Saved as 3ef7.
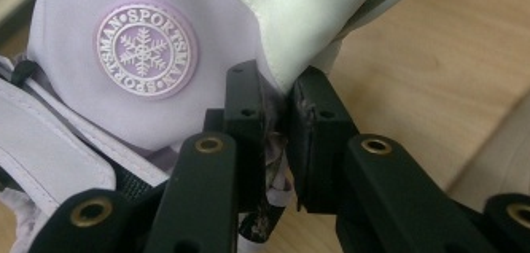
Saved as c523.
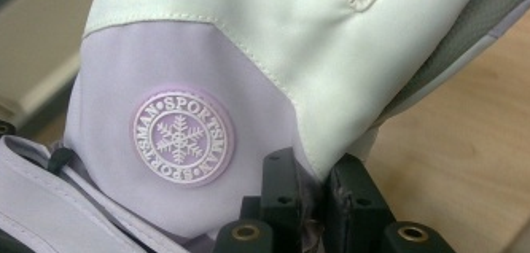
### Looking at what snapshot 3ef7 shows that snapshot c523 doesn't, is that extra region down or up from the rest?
Down.

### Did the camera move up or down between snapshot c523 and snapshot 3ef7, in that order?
Down.

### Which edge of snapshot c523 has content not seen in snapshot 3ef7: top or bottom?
Top.

